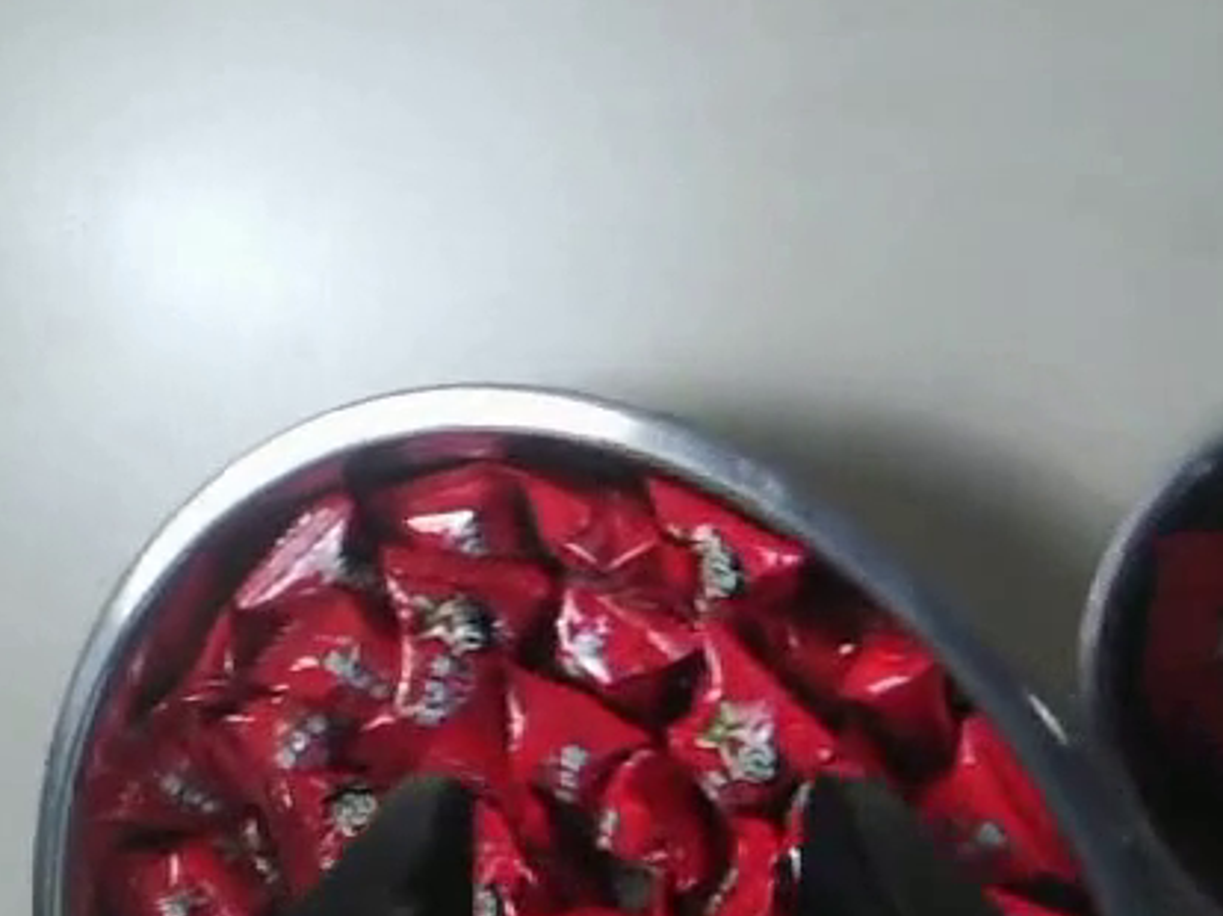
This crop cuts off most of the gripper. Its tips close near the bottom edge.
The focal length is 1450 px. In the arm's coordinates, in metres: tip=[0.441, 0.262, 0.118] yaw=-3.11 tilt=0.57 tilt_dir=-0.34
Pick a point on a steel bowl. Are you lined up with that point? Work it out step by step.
Steel bowl: pixel (181, 580)
Spot straight below the gripper: (1058, 579)
Gap right in the image ≈ -0.161 m
Gap up in the image ≈ -0.014 m
Image right, in the arm's axes = (cos(yaw), sin(yaw)) = (cos(-3.11), sin(-3.11)) = (-1.000, -0.032)
Image up, in the arm's axes = (-sin(yaw), cos(yaw)) = (0.032, -1.000)
Move = gap right × image right + gap up × image up = -0.161 × (-1.000, -0.032) + (-0.014) × (0.032, -1.000) = (0.161, 0.019) m
Target = tip + move = (0.441, 0.262) + (0.161, 0.019) = (0.602, 0.281) m
Distance to move = √(0.161² + 0.019²) = 0.162 m
Lined up (within 0.02 m)? 0.162 ≥ 0.02, so no
